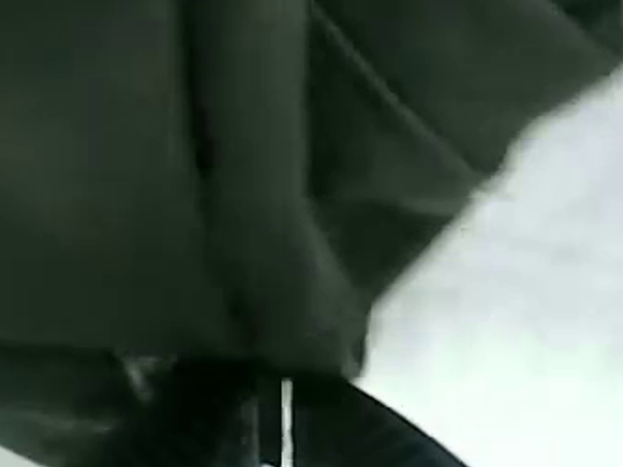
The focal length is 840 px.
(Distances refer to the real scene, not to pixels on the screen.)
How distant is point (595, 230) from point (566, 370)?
0.021m

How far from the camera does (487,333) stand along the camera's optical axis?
0.118 meters

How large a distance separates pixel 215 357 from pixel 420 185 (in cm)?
4.0

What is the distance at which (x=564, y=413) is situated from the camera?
123 millimetres

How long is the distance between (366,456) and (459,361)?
0.077 ft

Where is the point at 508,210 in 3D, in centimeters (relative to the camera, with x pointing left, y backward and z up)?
(-2.6, -11.2, 0.3)

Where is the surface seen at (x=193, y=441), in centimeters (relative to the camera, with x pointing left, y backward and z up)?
(1.5, -10.5, -2.6)

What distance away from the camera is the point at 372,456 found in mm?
104

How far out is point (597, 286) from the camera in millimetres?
116

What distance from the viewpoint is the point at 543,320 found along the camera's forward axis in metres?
0.118

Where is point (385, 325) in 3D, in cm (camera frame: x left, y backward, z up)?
(-1.0, -11.8, -1.3)

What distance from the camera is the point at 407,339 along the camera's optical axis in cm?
11.9

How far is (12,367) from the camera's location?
12.4 centimetres

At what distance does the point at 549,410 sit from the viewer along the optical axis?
0.122 meters

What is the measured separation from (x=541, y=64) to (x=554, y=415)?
0.170 feet

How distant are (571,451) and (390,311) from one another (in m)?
0.036

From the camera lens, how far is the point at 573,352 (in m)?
0.119
